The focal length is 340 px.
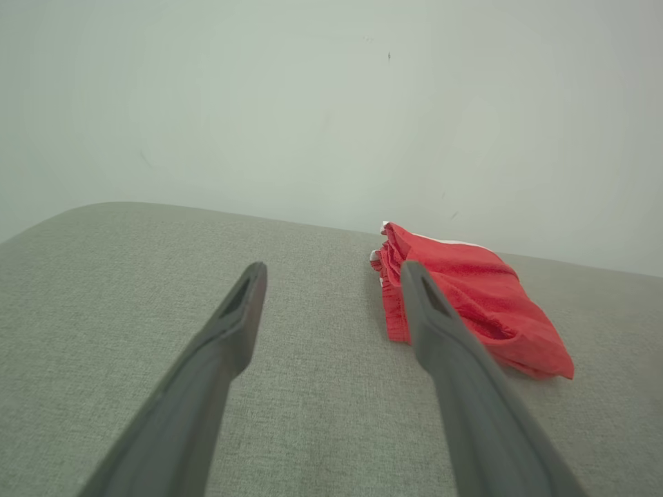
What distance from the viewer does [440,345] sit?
0.077m

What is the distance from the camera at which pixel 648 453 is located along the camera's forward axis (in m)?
0.220

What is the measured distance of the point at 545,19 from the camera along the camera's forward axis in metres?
0.519

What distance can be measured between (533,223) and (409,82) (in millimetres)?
366

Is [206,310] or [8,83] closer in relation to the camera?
[206,310]

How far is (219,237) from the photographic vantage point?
0.409 m

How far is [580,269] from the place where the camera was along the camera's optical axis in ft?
1.625

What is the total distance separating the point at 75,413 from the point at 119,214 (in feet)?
1.065

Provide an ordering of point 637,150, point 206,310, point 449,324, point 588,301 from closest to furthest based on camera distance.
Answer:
point 449,324, point 206,310, point 588,301, point 637,150

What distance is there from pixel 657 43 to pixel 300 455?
793 mm

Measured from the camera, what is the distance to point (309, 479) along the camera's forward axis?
0.181 metres

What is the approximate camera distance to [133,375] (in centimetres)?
22.1

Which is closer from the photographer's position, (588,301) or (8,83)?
(588,301)

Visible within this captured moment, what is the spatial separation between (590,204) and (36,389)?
0.842 metres

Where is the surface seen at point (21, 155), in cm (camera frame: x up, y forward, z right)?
(17.7, 61.3, -58.7)

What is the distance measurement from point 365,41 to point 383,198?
0.261 m

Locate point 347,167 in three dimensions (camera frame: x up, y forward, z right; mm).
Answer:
(148, 620, 31)

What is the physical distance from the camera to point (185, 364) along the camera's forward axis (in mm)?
69

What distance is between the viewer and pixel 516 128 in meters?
0.587

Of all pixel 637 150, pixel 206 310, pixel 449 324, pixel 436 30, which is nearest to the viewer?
pixel 449 324

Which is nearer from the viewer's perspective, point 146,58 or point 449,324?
point 449,324

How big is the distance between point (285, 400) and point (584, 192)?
693mm

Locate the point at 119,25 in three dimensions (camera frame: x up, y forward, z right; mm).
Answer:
(354, 526, -336)
